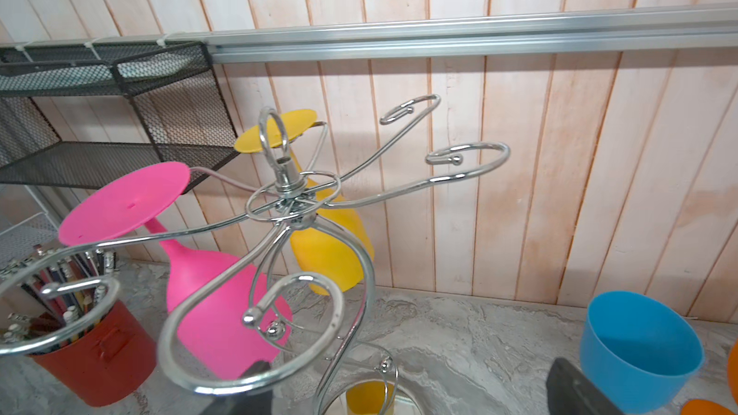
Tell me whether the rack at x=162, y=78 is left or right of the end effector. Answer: I'm going with left.
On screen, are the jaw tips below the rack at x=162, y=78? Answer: Yes.
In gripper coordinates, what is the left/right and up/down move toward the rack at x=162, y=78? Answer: It's 247 millimetres left and 47 millimetres up in the gripper's frame.
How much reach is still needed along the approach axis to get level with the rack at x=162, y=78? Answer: Close to 277 millimetres.
